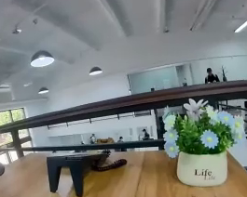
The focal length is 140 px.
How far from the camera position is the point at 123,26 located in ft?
13.72

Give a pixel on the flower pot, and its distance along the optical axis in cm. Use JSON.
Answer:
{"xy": [200, 152], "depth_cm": 31.6}

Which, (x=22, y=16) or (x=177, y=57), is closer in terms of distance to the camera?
(x=22, y=16)

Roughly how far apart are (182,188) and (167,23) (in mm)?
4885

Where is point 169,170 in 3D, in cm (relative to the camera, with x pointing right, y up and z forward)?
(15.0, -20.9, 41.2)

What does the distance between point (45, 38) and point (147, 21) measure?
2.88 meters

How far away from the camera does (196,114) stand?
38.7 centimetres

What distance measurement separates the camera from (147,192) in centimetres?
31.8

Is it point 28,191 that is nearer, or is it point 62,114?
point 28,191

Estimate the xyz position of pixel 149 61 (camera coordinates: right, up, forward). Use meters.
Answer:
(0.829, 1.148, 4.732)

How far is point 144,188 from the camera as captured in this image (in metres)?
0.34

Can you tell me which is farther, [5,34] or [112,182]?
[5,34]

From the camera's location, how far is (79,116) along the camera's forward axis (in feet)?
2.35

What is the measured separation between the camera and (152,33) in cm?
473.2

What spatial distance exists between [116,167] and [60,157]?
0.731 ft

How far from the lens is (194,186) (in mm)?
317

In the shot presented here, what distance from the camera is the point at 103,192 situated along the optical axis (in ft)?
1.08

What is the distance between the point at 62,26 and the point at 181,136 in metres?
3.69
